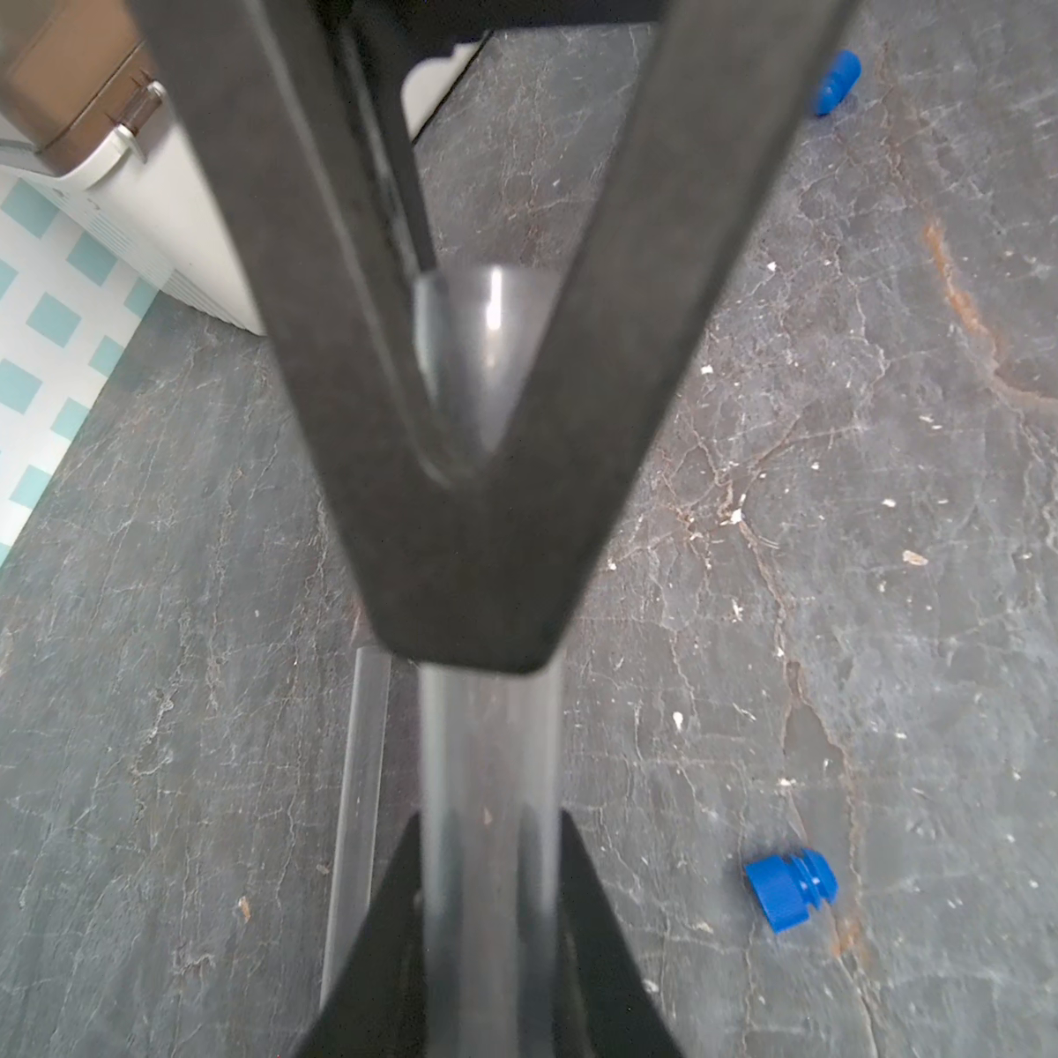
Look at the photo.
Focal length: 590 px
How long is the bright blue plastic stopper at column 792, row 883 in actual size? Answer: 0.8 inches
